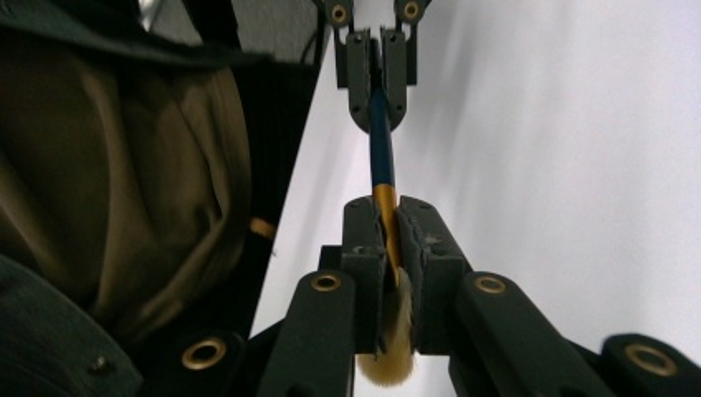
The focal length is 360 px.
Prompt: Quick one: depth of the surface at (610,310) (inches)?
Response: 7.3 in

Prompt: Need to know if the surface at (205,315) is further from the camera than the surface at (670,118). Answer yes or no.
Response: Yes

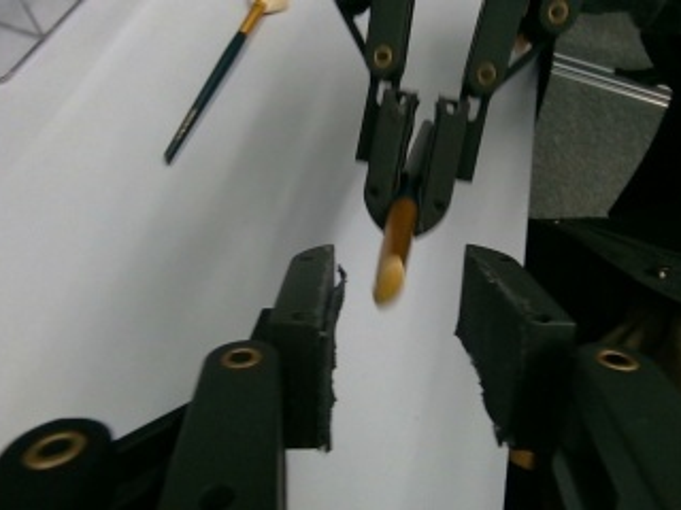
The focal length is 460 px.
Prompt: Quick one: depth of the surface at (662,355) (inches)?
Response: 11.5 in

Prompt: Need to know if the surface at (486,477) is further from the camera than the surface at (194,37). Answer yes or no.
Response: No

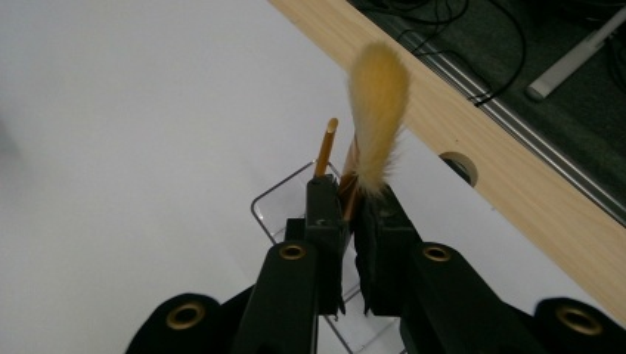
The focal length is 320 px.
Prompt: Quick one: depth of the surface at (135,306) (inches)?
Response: 11.1 in

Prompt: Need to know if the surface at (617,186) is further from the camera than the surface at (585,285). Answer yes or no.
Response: Yes

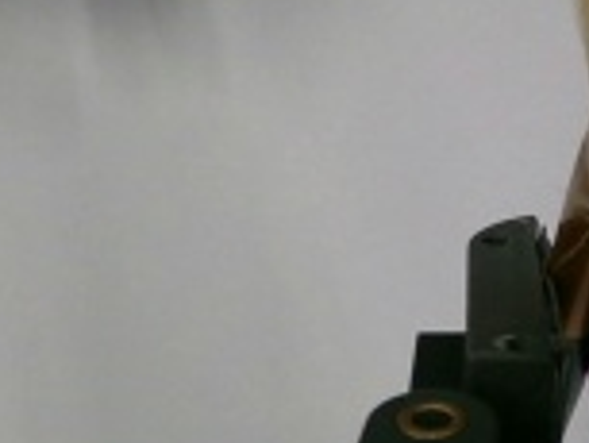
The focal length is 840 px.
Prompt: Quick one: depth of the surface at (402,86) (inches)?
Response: 12.2 in

